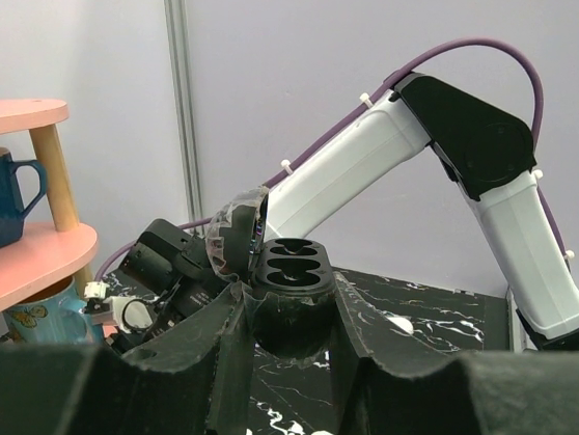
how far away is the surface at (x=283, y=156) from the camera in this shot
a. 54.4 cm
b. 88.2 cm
b
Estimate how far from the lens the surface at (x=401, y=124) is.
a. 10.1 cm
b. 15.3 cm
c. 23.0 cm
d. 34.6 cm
d
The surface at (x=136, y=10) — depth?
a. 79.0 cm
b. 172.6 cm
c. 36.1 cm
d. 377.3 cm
a
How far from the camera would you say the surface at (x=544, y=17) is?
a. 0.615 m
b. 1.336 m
a
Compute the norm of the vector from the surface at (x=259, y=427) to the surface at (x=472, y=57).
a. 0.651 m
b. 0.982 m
a
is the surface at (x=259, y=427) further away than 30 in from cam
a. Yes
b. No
b
